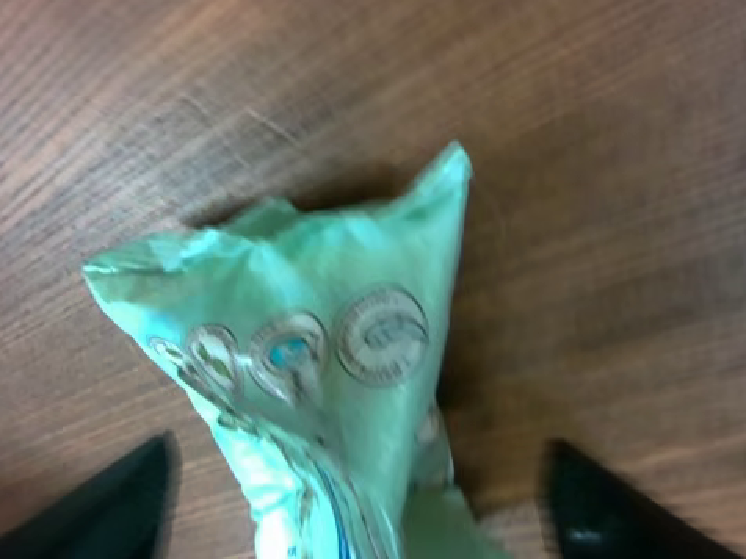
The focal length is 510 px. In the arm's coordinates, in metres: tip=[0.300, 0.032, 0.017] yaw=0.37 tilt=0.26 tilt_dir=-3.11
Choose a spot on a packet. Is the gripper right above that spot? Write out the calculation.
Packet: pixel (281, 307)
Going straight down, the gripper lands at: (361, 451)
Error right in the image: about -0.016 m
Error up in the image: about 0.027 m
Image right, in the arm's axes = (cos(yaw), sin(yaw)) = (cos(0.37), sin(0.37)) = (0.932, 0.362)
Image up, in the arm's axes = (-sin(yaw), cos(yaw)) = (-0.362, 0.932)
Move = error right * image right + error up * image up = -0.016 * (0.932, 0.362) + 0.027 * (-0.362, 0.932) = (-0.025, 0.019) m
Goal = tip + move = (0.300, 0.032) + (-0.025, 0.019) = (0.275, 0.051) m
Distance to move = sqrt((-0.025)^2 + 0.019^2) = 0.031 m
Lined up (within 0.02 m)? 0.031 >= 0.02, so no
